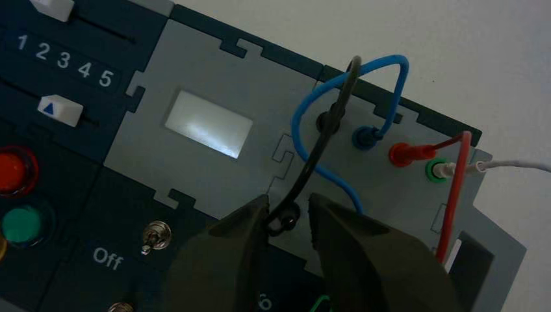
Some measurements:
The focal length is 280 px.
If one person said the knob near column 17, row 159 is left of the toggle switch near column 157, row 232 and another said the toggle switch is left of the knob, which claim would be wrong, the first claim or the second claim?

the second claim

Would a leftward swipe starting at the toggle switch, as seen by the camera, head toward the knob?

yes

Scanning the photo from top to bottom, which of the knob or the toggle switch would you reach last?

the toggle switch

